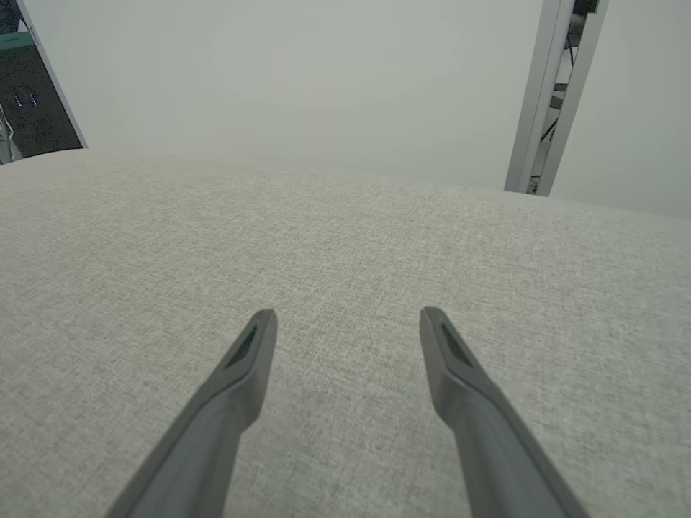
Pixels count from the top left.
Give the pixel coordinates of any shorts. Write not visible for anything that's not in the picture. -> not visible
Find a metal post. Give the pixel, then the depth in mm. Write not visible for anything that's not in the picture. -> (548, 93), 474 mm
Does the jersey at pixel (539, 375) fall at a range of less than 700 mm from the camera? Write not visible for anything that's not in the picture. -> not visible
